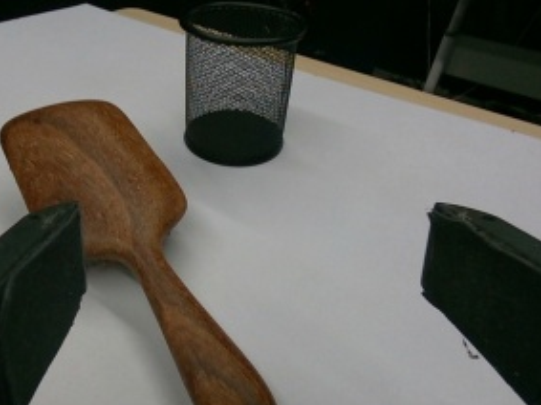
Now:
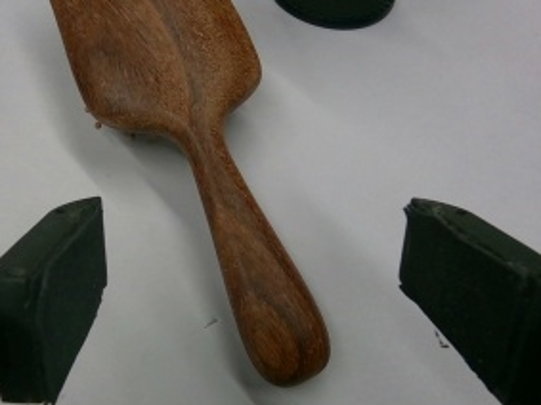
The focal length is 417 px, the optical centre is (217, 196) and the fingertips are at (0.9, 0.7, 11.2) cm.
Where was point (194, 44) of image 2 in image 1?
[130, 186]
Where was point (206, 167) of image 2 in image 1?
[150, 277]
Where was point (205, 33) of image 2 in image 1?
[138, 177]
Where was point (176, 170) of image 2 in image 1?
[127, 289]
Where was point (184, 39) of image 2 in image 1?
[122, 183]
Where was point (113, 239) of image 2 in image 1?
[75, 357]
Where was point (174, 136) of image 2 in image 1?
[122, 257]
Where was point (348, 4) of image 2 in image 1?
[249, 147]
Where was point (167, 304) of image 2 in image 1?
out of view
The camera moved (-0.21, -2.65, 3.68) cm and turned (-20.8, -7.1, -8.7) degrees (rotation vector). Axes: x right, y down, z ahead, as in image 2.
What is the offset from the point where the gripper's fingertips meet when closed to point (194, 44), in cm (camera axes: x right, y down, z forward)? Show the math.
In image 1: (130, 186)
Lens distortion: small
Corrected for the turn = (130, 186) rotated by (20.8, 7.1, 8.7) degrees = (193, 18)
Shift in y = 18 - 44 = -26 px
Pixels from centre = 18 - 196 = -178 px
Depth = (focal length * move down - pixels from centre * move ahead) / shift = (417 * (-2.65) - (-178) * 3.68) / (-26) = (-1105.05 - (-655.04)) / (-26) = -450.01 / (-26) = 17.3 cm
Right of the camera = (x - centre x) * depth / focal length = (194 - 217) * 17.3 / 417 = -1.0 cm
Down from the camera = (y - centre y) * depth / focal length = (44 - 196) * 17.3 / 417 = -6.3 cm
Offset = (right, down, depth) - fingertips = (-1.0, -6.3, 17.3) - (0.9, 0.7, 11.2) = (-1.9, -7.0, 6.1) cm
Would closing now pinch that exact spot? no
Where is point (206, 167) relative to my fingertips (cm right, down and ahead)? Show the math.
In image 1: (150, 277)
Lens distortion: small
Corrected for the turn = (150, 277) rotated by (20.8, 7.1, 8.7) degrees = (203, 117)
Shift in y = 117 - 167 = -50 px
Pixels from centre = 117 - 196 = -79 px
Depth = (focal length * move down - pixels from centre * move ahead) / shift = (417 * (-2.65) - (-79) * 3.68) / (-50) = (-1105.05 - (-290.72)) / (-50) = -814.33 / (-50) = 16.3 cm
Right of the camera = (x - centre x) * depth / focal length = (206 - 217) * 16.3 / 417 = -0.4 cm
Down from the camera = (y - centre y) * depth / focal length = (167 - 196) * 16.3 / 417 = -1.1 cm
Offset = (right, down, depth) - fingertips = (-0.4, -1.1, 16.3) - (0.9, 0.7, 11.2) = (-1.3, -1.8, 5.1) cm
Would closing now pinch that exact spot? no
